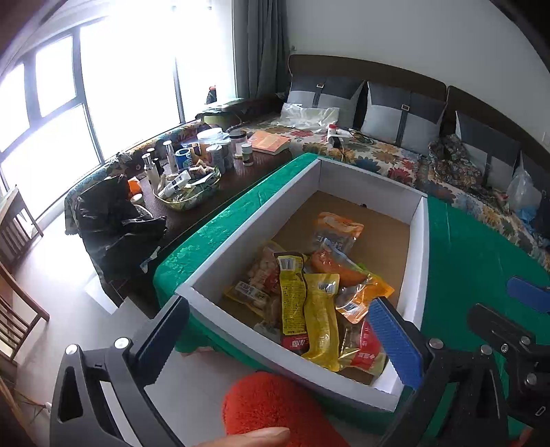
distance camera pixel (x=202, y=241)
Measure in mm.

462 millimetres

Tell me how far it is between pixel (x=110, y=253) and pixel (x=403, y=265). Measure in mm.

664 millimetres

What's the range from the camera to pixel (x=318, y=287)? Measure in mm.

338 millimetres

